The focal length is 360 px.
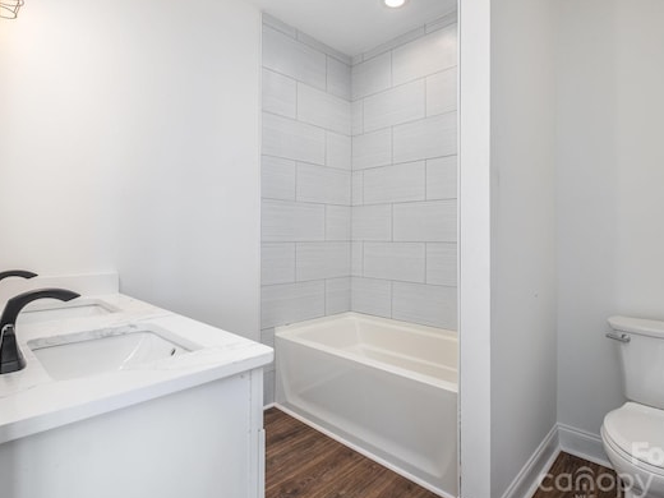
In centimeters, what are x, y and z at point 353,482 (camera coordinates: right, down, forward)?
(11, 115, 180)

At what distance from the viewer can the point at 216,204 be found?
2.26m

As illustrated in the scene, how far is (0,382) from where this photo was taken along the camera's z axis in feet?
2.47

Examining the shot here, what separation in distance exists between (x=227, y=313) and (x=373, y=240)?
1.25m

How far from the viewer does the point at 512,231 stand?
1.52m

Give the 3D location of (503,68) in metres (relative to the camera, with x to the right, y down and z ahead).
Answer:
(0.71, -0.74, 1.44)

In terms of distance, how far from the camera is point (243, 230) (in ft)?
7.85

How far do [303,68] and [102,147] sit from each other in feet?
5.03

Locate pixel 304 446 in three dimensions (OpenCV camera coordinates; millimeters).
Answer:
(-150, 1132, 2117)

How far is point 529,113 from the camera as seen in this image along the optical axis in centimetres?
169

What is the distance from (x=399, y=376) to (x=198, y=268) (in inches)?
50.7

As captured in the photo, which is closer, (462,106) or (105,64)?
(462,106)

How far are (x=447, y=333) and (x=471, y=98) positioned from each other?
64.5 inches

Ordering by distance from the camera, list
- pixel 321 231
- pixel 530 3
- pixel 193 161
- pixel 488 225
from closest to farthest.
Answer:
pixel 488 225
pixel 530 3
pixel 193 161
pixel 321 231

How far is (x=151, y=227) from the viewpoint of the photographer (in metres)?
2.00

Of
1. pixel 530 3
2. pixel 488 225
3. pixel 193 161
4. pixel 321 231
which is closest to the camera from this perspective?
pixel 488 225

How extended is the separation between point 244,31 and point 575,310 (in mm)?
2650

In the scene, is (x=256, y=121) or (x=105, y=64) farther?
(x=256, y=121)

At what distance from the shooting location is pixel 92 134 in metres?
1.81

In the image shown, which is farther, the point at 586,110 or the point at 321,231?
the point at 321,231

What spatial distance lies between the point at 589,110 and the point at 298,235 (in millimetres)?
1963

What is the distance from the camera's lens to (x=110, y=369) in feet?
3.75

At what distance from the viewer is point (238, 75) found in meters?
2.35
